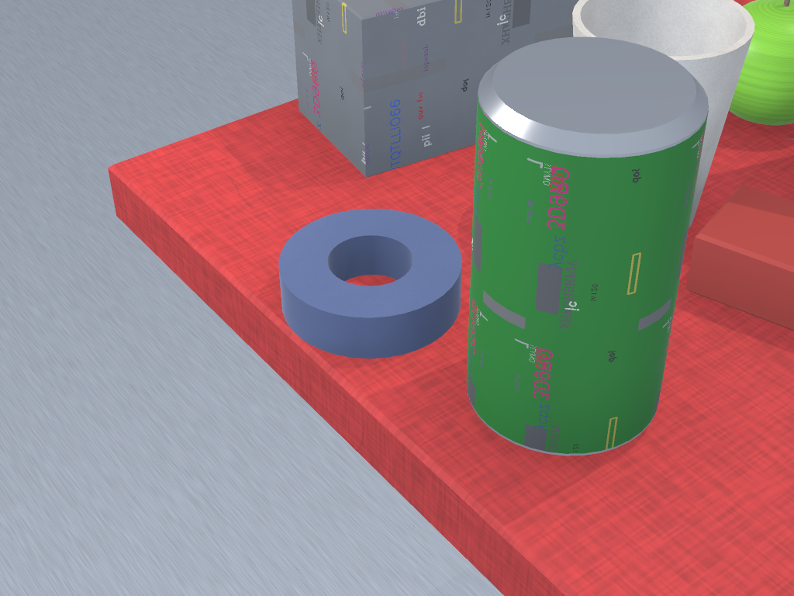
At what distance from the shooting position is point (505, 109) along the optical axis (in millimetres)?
341

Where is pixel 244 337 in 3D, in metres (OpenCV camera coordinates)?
(-0.061, 0.016, 0.493)

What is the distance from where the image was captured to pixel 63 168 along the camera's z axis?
210.6 centimetres

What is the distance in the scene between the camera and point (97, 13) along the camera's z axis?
2590 millimetres

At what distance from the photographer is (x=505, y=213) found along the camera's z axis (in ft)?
1.16

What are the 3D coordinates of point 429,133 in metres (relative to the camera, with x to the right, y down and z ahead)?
(0.014, -0.073, 0.541)

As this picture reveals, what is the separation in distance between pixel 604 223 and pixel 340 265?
15.4 centimetres

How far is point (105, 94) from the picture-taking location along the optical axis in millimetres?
2313

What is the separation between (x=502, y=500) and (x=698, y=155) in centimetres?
12.4

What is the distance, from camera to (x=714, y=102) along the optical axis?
45.5 centimetres

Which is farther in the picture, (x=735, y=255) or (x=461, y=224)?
(x=461, y=224)

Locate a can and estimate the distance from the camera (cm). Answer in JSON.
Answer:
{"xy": [578, 239], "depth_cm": 34.5}

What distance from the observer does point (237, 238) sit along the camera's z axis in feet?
1.65

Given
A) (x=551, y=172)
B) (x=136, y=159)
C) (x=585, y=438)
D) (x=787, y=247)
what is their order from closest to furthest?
(x=551, y=172), (x=585, y=438), (x=787, y=247), (x=136, y=159)

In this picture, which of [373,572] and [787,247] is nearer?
[787,247]

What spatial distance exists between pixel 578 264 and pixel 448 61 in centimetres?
19.9

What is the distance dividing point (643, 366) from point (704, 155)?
0.414 ft

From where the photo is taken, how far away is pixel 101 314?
1791 millimetres
